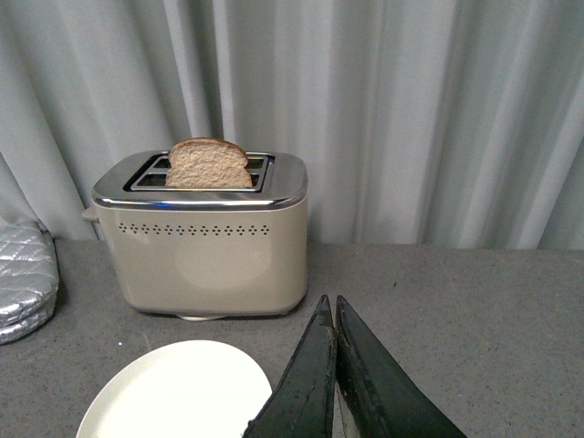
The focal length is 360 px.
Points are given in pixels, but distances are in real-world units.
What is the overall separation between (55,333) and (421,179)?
22.37 inches

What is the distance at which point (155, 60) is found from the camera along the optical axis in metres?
0.526

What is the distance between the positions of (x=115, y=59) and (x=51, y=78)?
0.456ft

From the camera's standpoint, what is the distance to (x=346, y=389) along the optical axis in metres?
0.080

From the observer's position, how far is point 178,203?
38.7 cm

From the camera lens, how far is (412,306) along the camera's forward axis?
0.505 meters

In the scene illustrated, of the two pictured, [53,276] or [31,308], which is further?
[53,276]

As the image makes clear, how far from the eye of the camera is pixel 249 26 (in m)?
0.507

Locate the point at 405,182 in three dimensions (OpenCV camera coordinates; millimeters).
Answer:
(186, -68, 595)

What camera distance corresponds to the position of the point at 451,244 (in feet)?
2.200

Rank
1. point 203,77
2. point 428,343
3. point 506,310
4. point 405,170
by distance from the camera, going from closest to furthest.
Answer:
point 428,343
point 506,310
point 203,77
point 405,170

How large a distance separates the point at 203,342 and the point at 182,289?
0.231 feet

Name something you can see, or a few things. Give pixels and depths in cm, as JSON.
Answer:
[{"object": "bread", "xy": [208, 164], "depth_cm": 42.4}, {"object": "toaster", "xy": [203, 239], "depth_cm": 40.9}]

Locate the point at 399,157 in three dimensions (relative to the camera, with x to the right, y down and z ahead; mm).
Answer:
(171, -106, 581)

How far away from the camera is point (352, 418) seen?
0.077 metres

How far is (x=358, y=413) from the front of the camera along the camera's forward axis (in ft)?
0.237

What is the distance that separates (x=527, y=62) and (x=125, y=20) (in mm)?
538

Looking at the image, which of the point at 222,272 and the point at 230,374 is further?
the point at 222,272
